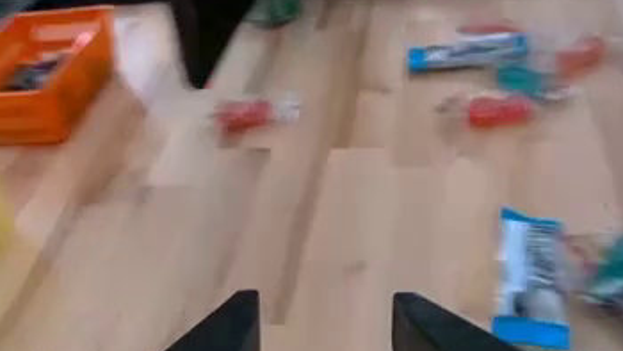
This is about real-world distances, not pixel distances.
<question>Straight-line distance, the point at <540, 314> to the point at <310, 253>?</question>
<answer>12.9 cm.</answer>
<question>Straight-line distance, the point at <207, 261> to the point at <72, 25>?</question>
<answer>32.6 cm.</answer>
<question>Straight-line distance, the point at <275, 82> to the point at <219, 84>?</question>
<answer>5.0 cm.</answer>
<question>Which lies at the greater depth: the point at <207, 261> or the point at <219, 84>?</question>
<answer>The point at <219, 84>.</answer>
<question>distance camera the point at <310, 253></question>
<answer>34.2 cm.</answer>
